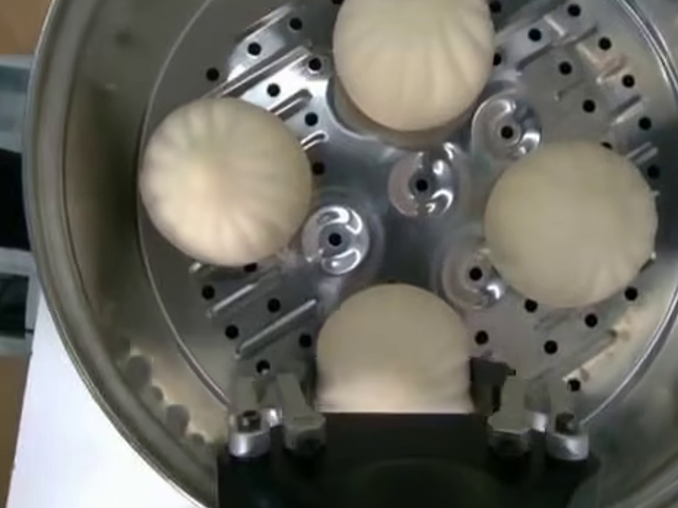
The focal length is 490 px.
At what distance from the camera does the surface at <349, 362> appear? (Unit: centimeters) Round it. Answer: 22 centimeters
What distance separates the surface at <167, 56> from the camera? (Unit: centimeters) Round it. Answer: 24 centimeters
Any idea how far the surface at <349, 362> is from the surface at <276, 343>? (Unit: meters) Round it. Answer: 0.04 meters
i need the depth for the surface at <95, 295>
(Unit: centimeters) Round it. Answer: 19 centimeters
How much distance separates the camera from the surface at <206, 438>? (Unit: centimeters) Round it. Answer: 19 centimeters
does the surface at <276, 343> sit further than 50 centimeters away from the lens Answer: nope
